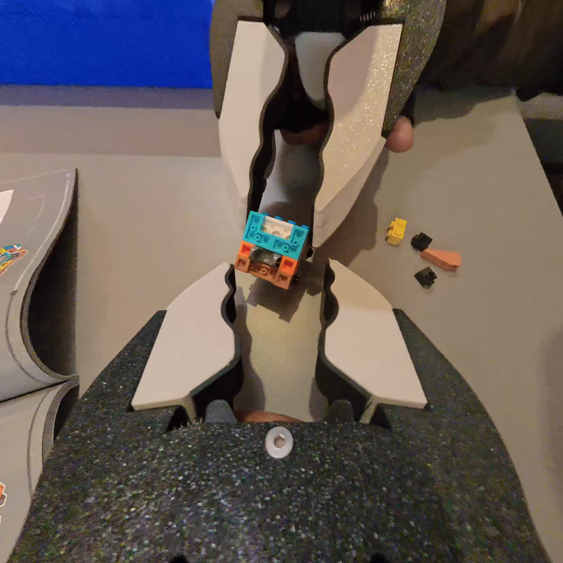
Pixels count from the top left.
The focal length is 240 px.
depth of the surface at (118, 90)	0.235 meters
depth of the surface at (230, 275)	0.120 meters
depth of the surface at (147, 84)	0.234 meters
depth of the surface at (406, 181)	0.198 meters
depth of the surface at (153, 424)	0.057 meters
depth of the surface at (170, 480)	0.045 meters
